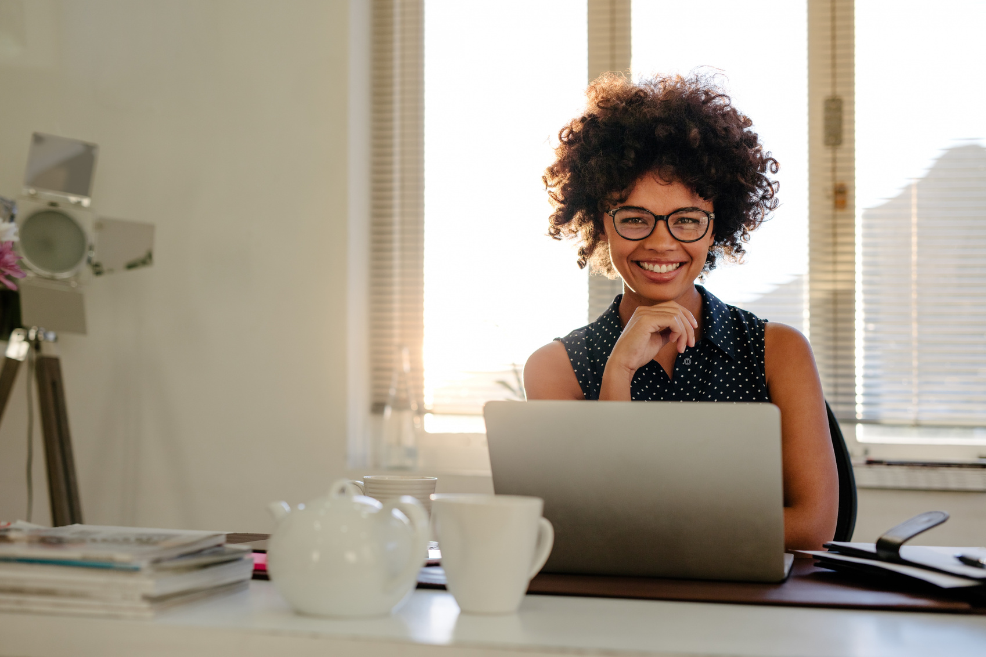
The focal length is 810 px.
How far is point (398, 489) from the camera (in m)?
0.98
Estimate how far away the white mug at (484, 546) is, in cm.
67.4
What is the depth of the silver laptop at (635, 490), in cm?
79.9
